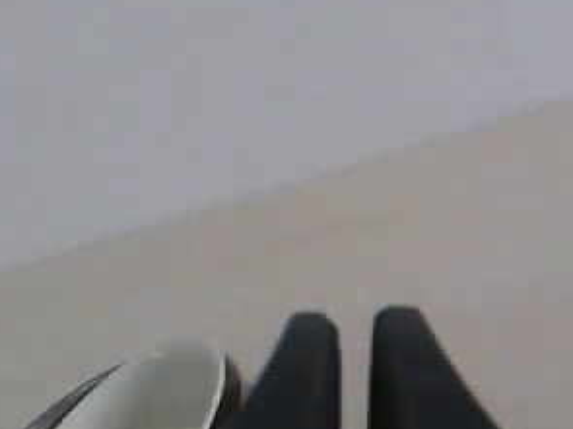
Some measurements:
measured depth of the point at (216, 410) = 402 mm
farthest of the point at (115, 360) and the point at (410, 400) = the point at (115, 360)
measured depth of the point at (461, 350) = 503 mm
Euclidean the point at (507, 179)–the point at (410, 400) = 558 mm
